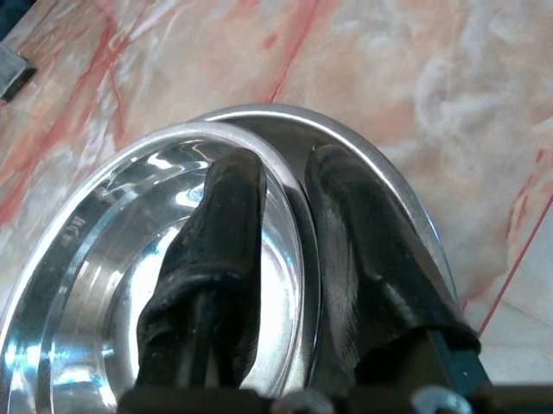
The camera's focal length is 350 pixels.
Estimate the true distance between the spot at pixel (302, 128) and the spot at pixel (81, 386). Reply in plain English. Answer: In the real scene, the spot at pixel (302, 128) and the spot at pixel (81, 386) are separated by 14.4 centimetres, point to point.
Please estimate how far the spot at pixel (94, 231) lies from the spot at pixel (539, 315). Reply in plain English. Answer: Taking depth into account, the spot at pixel (94, 231) and the spot at pixel (539, 315) are 18.2 centimetres apart.
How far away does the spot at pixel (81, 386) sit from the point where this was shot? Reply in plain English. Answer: The camera sees the spot at pixel (81, 386) at a depth of 14.8 centimetres.
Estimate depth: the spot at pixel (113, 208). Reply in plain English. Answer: The spot at pixel (113, 208) lies at roughly 16.5 centimetres from the camera.
